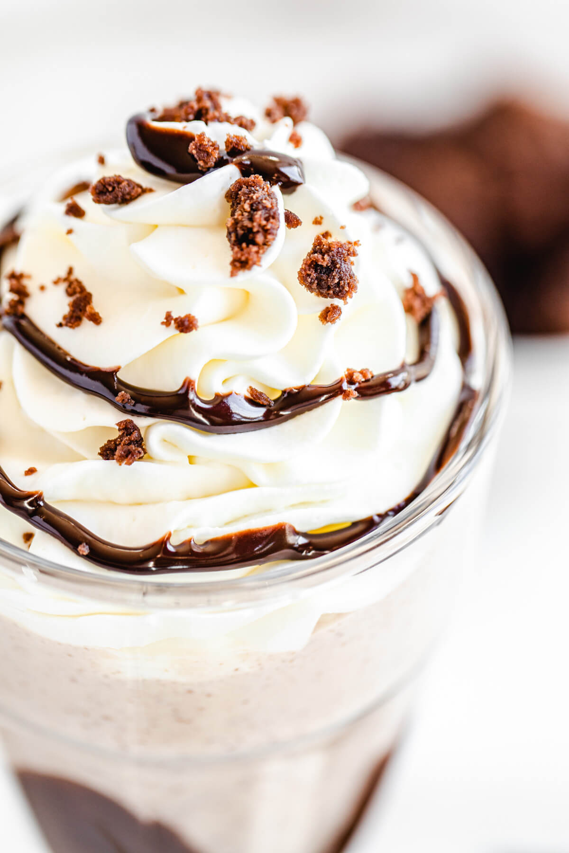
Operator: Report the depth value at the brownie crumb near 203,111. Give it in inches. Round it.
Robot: 8in
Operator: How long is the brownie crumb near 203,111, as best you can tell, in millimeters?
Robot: 16mm
